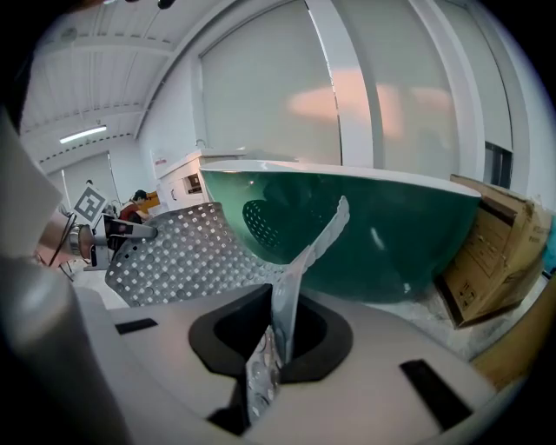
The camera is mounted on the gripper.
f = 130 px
Q: How far does the spot at column 228, row 159 lie from the point of view of this shot? [centimetres]
A: 98.4
Q: Are the camera and the spot at column 333, row 140 separated by more than 140 cm?
A: no
Q: Is the spot at column 271, row 129 out past 58 cm from the camera?
A: yes
Q: In the actual world, the spot at column 278, row 127 is how far from the spot at column 234, row 152? [centimetres]
A: 45.0
Q: Straight-line distance, the spot at column 387, row 195 to the spot at column 271, row 129? [centimetres]
A: 117.9
Q: camera to the spot at column 278, row 127 distance pls
[centimetres]
A: 103.2
Q: How far does the spot at column 196, row 127 lie from the point of view of this shot? [centimetres]
A: 129.3
